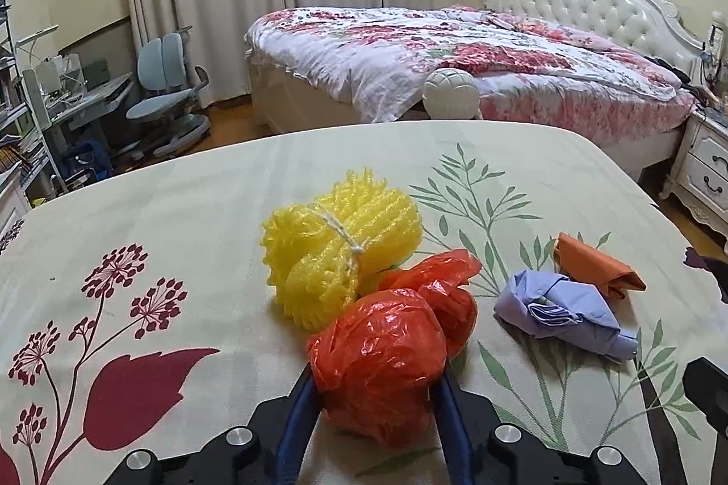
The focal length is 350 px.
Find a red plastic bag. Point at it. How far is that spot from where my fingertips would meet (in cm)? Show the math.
Where the fingertips would meet: pixel (372, 374), depth: about 13.1 cm
Red plastic bag: pixel (375, 362), depth: about 9.4 cm
Forward = object depth - fingertip depth = 9.4 - 13.1 = -3.7 cm
Right of the fingertips: about 0.1 cm
Down from the fingertips: about -1.3 cm
Straight-line distance = sqrt(forward^2 + right^2 + down^2) = sqrt((-3.7)^2 + 0.1^2 + (-1.3)^2) = 3.9 cm
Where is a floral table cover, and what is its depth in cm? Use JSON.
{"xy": [126, 323], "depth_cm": 16.3}
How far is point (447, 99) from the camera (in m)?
0.48
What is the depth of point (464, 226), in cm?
20.5
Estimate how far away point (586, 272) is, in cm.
16.1
